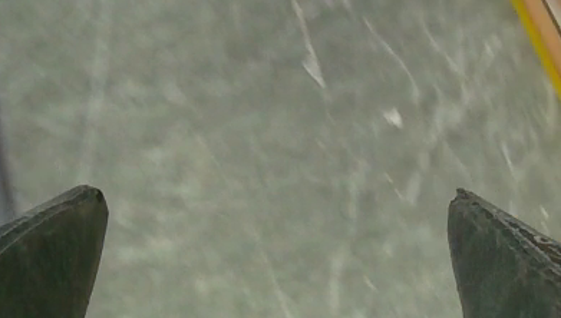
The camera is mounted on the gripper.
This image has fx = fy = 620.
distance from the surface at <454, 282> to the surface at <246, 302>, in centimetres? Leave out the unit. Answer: 16.1
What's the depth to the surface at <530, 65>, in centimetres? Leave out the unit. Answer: 49.1
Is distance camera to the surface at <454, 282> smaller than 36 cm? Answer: No.
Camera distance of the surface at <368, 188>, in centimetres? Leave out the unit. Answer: 49.3
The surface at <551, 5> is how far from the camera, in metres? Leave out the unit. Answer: 0.488
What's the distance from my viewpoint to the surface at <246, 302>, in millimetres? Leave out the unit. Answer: 492
